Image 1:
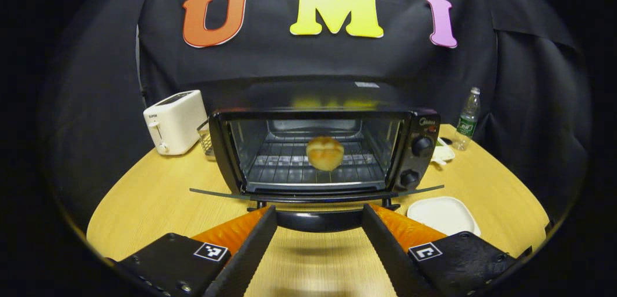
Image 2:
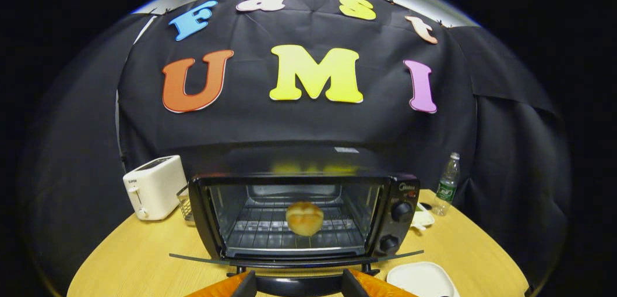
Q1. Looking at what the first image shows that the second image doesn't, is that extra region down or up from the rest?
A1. down

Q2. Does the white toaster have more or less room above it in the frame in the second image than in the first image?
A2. more

